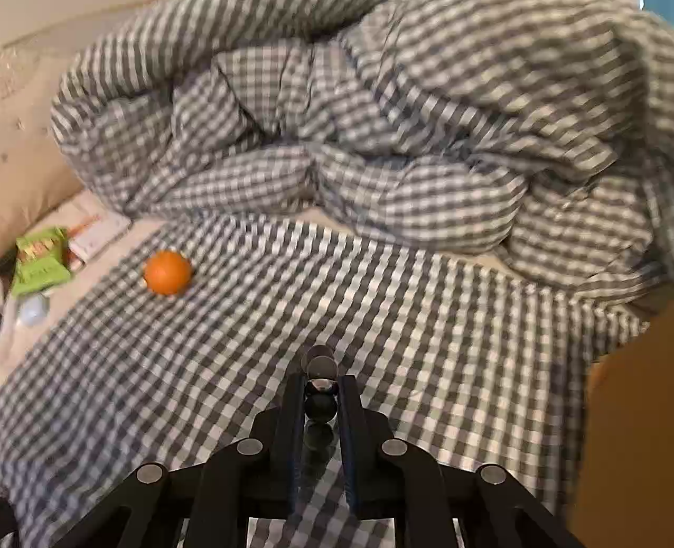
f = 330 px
Q1. Guess how far pixel 220,429 is from the lens.
A1. 21.8cm

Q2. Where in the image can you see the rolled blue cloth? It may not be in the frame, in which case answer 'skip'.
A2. skip

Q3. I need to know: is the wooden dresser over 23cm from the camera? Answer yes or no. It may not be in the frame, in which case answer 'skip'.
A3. skip

Q4. Where in the image can you see the orange? It may not be in the frame, in which case answer 'skip'.
A4. 167,273

Q5. What distance separates pixel 173,272 from the camera?
A5. 33.3cm

